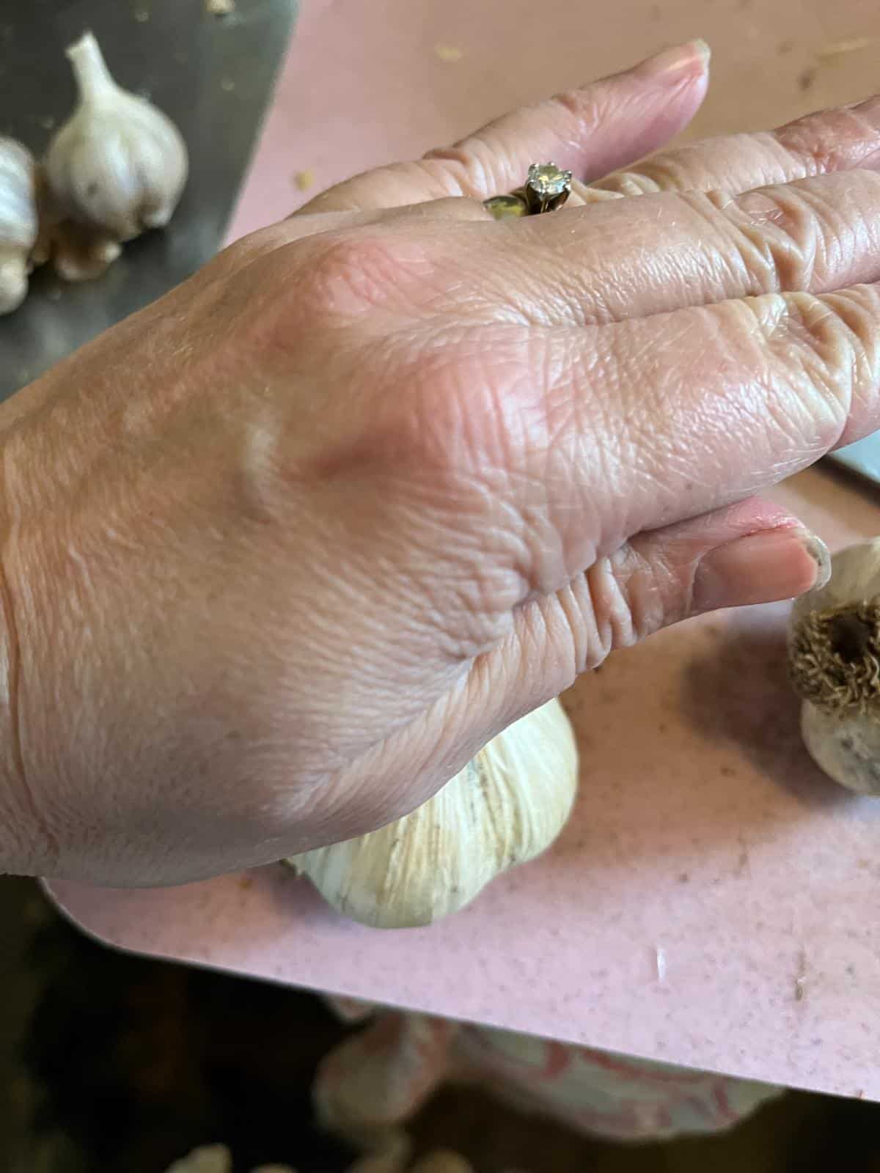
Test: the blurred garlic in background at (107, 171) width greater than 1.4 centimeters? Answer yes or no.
yes

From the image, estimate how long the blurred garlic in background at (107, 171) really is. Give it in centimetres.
I'd put the blurred garlic in background at (107, 171) at 5.7 centimeters.

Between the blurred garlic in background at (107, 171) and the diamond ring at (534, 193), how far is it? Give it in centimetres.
approx 13.3 centimeters

